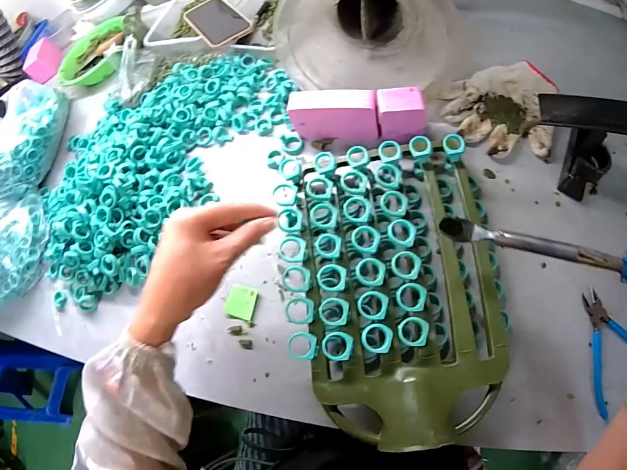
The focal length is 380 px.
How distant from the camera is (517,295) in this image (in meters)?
0.390

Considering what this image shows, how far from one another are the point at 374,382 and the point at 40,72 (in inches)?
42.78

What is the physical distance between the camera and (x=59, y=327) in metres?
0.510

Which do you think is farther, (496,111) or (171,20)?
(171,20)

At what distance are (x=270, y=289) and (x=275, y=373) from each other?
0.101 meters

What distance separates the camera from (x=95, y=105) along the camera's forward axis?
66.5 cm

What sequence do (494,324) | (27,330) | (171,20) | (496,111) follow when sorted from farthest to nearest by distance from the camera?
(171,20)
(27,330)
(496,111)
(494,324)

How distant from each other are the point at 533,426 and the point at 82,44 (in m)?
1.118

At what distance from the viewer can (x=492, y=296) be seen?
1.147 ft

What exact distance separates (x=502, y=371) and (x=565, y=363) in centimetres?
10.8

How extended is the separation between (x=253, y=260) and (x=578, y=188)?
17.39 inches

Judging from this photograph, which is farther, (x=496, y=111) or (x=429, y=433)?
(x=496, y=111)

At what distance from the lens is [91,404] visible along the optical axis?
0.255 meters

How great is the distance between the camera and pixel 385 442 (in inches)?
12.31

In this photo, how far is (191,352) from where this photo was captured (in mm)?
443

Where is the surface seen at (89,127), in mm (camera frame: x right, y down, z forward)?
(-441, -234, 642)

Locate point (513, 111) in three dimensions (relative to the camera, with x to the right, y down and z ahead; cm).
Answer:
(28.2, -18.5, 46.3)

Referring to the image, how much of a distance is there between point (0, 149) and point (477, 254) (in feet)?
2.576

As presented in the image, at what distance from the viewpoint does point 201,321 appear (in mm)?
456

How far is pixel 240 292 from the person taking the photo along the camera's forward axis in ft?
1.495

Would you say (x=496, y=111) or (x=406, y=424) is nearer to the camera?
(x=406, y=424)

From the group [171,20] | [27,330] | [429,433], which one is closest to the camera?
[429,433]

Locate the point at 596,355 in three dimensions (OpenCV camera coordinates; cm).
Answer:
(33.8, 12.4, 33.6)
